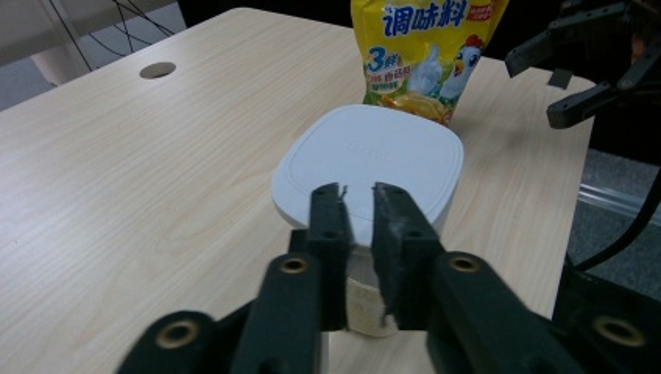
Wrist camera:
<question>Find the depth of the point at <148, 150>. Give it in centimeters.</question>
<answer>~34.6 centimeters.</answer>
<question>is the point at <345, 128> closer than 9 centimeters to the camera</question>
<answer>No.</answer>
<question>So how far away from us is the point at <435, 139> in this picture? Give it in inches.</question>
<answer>~6.3 inches.</answer>
